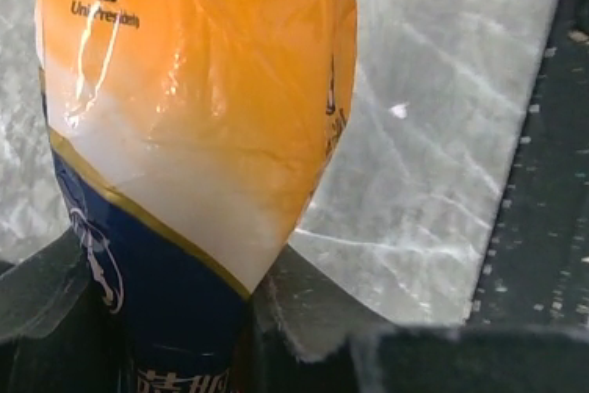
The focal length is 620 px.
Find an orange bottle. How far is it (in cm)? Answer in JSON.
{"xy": [198, 52], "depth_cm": 7.6}
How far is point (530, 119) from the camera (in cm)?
37.6
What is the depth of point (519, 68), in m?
0.384
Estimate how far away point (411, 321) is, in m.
0.364
